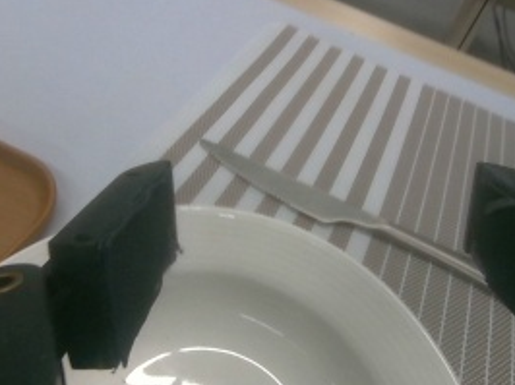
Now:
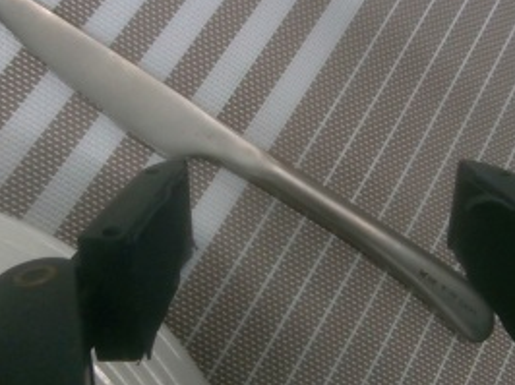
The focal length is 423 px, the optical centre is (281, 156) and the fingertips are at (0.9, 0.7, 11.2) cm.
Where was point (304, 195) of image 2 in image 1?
[407, 239]
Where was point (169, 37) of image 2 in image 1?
[308, 168]
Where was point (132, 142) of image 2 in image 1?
[302, 217]
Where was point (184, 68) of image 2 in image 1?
[320, 182]
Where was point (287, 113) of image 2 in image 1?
[382, 200]
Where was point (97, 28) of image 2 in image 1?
[271, 165]
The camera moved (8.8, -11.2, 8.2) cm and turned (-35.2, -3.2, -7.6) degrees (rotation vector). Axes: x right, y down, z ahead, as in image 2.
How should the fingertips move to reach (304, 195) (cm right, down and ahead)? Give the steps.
In image 1: (407, 239)
Lens distortion: small
Corrected for the turn = (407, 239) rotated by (35.2, 3.2, 7.6) degrees = (448, -13)
Disparity in y = -13 - 195 = -208 px
Pixels from centre = -13 - 156 = -169 px
Depth = (focal length × move down - pixels from centre × move ahead) / disparity = (423 × (-11.2) - (-169) × 8.2) / (-208) = (-4737.6 - (-1385.8)) / (-208) = -3351.8 / (-208) = 16.1 cm
Right of the camera = (x - centre x) × depth / focal length = (304 - 281) × 16.1 / 423 = 0.9 cm
Down from the camera = (y - centre y) × depth / focal length = (195 - 156) × 16.1 / 423 = 1.5 cm
Offset = (right, down, depth) - fingertips = (0.9, 1.5, 16.1) - (0.9, 0.7, 11.2) = (0.0, 0.8, 4.9) cm
Is that point where the fingertips would close? no
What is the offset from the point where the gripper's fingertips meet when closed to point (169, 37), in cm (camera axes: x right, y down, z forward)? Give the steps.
In image 1: (308, 168)
Lens distortion: small
Corrected for the turn = (308, 168) rotated by (35.2, 3.2, 7.6) degrees = (358, -118)
Disparity in x = 358 - 169 = 189 px
Pixels from centre = 358 - 281 = 77 px
Depth = (focal length × move right - pixels from centre × move ahead) / disparity = (423 × 8.8 - 77 × 8.2) / 189 = (3722.4 - 631.4) / 189 = 3091 / 189 = 16.4 cm
Right of the camera = (x - centre x) × depth / focal length = (169 - 281) × 16.4 / 423 = -4.3 cm
Down from the camera = (y - centre y) × depth / focal length = (37 - 156) × 16.4 / 423 = -4.6 cm
Offset = (right, down, depth) - fingertips = (-4.3, -4.6, 16.4) - (0.9, 0.7, 11.2) = (-5.2, -5.3, 5.2) cm
Is that point where the fingertips would close? no
